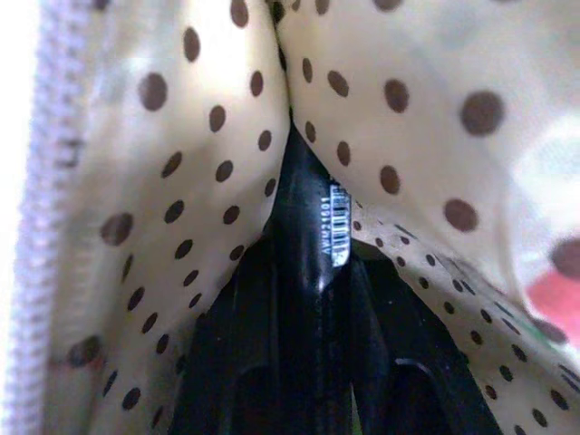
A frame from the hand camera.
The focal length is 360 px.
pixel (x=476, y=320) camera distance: 83 mm.
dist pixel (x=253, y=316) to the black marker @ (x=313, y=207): 27 mm.
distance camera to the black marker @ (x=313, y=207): 77 mm.
